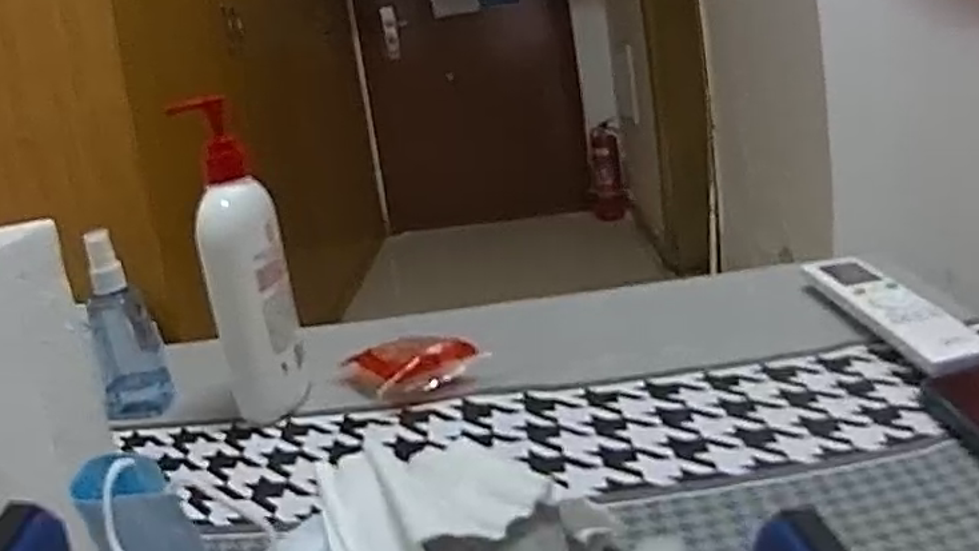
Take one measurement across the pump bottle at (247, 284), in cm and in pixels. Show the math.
Actual size ≈ 19.8 cm
Edge pixels: (207, 98), (277, 420)
Apparent size = √((277 - 207)² + (420 - 98)²) = 330 px
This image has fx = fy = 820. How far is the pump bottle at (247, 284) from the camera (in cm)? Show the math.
Depth = focal length × actual size / apparent size = 820 × 19.8 / 330 = 49.2 cm
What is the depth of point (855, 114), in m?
1.233
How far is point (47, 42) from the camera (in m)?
1.463
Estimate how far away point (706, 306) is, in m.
0.556
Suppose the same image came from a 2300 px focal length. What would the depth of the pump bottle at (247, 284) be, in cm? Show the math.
Depth = focal length × actual size / apparent size = 2300 × 19.8 / 330 = 138.0 cm
